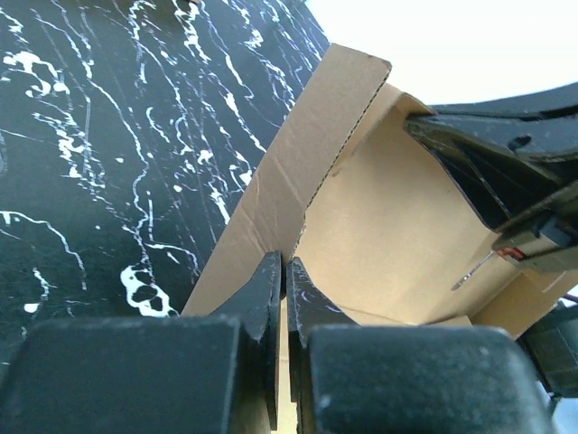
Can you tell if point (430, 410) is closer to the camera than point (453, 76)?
yes
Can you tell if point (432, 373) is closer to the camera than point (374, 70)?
yes
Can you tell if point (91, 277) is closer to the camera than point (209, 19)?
yes
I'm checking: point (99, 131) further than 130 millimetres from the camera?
yes
